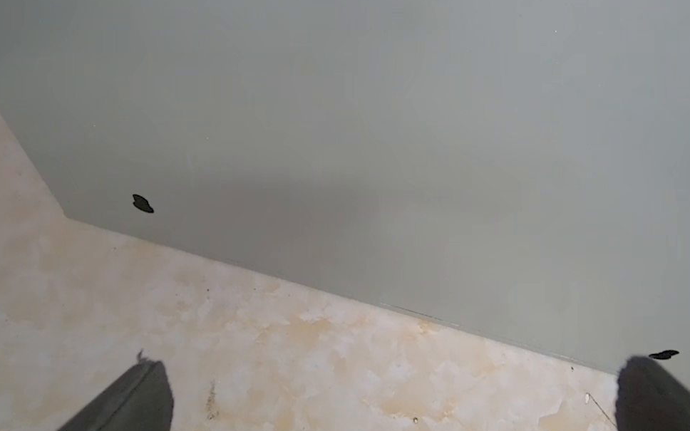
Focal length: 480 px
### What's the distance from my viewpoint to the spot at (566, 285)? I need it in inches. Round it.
About 12in.

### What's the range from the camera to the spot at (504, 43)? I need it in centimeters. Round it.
About 16cm.

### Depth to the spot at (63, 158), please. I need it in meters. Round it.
About 0.31m.

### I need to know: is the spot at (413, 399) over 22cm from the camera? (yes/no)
Yes.

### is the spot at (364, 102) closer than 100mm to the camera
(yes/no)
No.

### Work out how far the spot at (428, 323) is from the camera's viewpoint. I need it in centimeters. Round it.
About 40cm.

